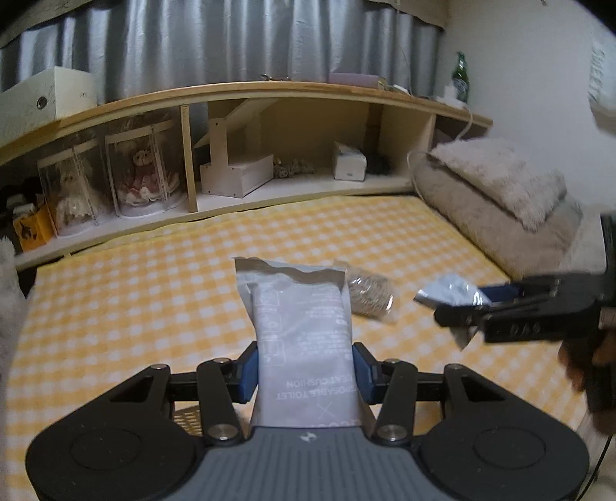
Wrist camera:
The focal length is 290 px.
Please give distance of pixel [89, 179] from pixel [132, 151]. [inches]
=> approx 5.1 inches
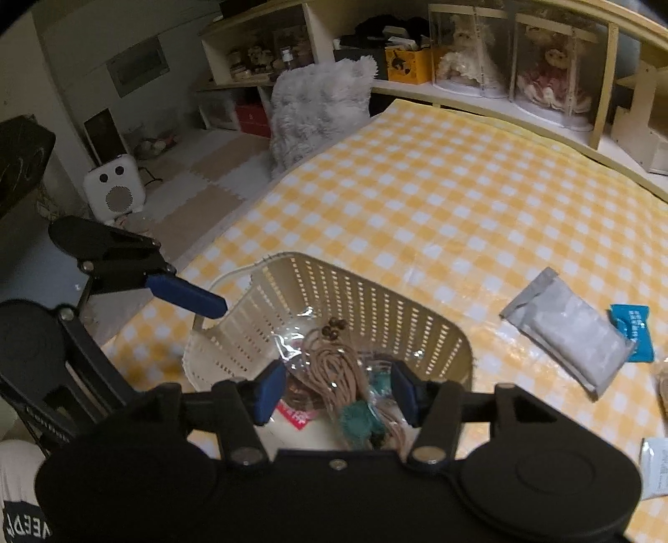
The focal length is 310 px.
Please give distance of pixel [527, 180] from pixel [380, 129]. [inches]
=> approx 10.8 inches
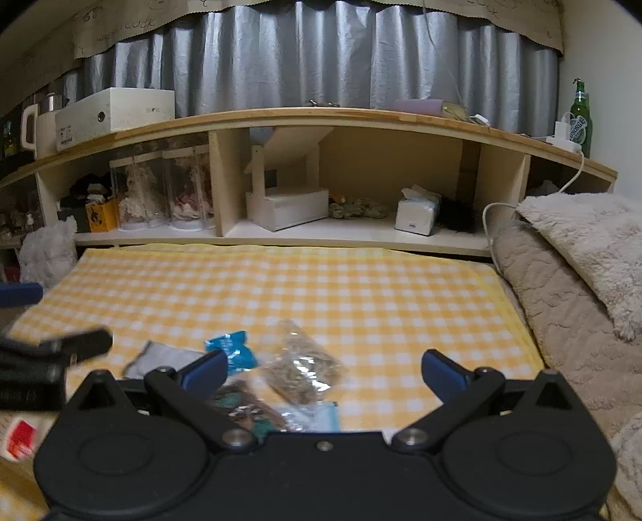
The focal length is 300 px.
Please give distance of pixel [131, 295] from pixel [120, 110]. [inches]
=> approx 18.4 inches
